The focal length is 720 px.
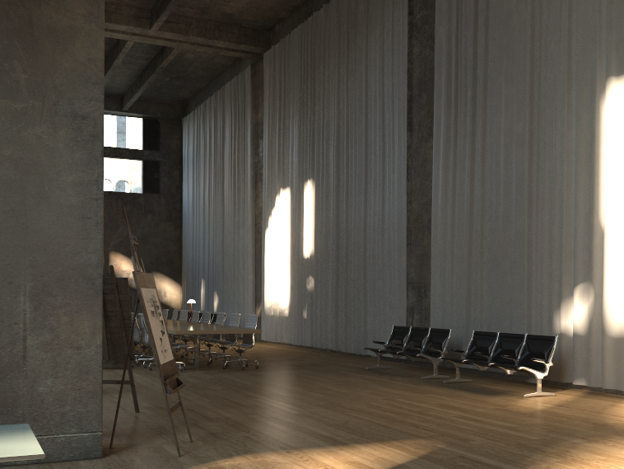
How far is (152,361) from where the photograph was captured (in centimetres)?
1477

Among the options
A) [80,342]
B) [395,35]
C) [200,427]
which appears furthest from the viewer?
[395,35]

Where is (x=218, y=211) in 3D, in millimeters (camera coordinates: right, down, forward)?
(-3304, -797, 25682)

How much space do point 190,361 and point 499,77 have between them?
807 centimetres

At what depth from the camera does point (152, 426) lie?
721cm

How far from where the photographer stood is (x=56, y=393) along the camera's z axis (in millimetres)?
5606

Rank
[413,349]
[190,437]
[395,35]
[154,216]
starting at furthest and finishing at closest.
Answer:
[154,216] → [395,35] → [413,349] → [190,437]

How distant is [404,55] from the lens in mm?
15390

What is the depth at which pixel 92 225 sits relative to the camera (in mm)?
5845

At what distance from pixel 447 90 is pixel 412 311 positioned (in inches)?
173

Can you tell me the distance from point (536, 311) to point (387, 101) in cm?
623

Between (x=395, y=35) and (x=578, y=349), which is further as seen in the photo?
(x=395, y=35)

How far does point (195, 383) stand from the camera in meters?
10.9

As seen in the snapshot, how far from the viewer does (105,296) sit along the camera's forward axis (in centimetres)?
789

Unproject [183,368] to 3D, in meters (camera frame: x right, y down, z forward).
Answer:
(-2.40, 2.50, 13.27)

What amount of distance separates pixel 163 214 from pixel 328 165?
540 inches

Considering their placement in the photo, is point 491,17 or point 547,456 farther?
point 491,17

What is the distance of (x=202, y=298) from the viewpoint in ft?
88.0

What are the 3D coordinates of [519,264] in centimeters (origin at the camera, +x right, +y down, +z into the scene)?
(339, 49, 1190)

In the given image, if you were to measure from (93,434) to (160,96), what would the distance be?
82.6ft

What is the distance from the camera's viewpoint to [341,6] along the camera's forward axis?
18.0 meters

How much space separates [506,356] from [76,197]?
6864mm

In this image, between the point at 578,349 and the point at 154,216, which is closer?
the point at 578,349
